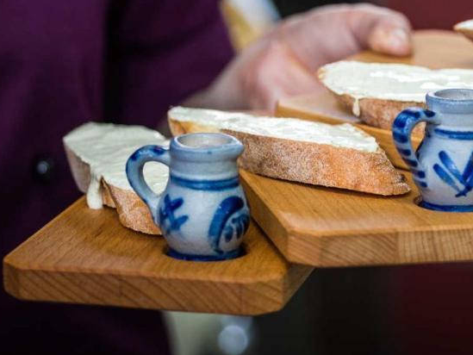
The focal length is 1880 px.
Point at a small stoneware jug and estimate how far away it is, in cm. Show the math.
Pixel: (196, 195)
Edges: (175, 137), (219, 260)
Size in pixels = sqrt((219 - 175)^2 + (260 - 137)^2) = 131 px
Physical size ≈ 5.3 cm
Distance from the camera = focal length * physical size / size in pixels = 1880 * 5.3 / 131 = 76.1 cm
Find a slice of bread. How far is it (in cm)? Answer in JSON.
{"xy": [412, 85], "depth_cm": 88.7}
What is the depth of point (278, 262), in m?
0.774
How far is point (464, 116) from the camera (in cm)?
79.0
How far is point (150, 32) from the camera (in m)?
1.061
